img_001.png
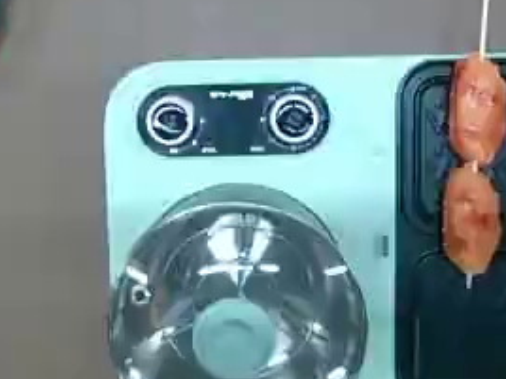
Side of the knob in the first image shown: left.
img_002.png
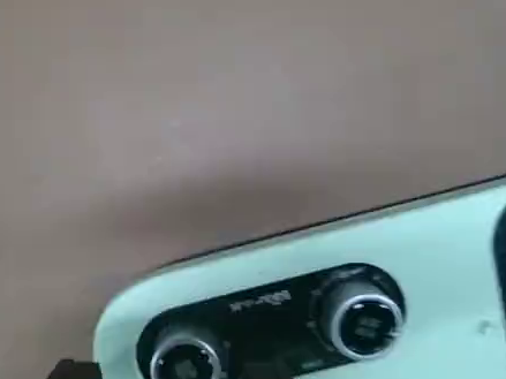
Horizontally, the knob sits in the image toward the right.
